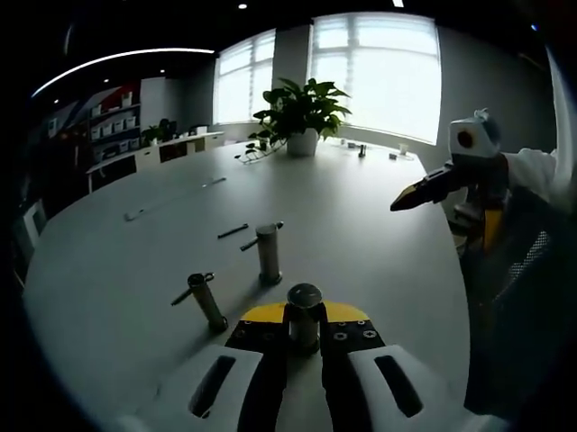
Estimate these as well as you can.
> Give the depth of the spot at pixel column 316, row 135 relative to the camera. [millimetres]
~748 millimetres
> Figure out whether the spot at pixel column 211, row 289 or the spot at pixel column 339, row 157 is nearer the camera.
the spot at pixel column 211, row 289
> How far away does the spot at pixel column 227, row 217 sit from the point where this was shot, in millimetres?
~313 millimetres
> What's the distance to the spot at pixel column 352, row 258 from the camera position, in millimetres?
~235 millimetres
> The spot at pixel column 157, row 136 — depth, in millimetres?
~2233 millimetres
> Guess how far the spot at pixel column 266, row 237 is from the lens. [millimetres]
~164 millimetres
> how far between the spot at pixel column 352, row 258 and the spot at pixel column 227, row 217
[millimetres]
~214 millimetres
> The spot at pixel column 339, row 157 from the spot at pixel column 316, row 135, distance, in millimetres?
~158 millimetres
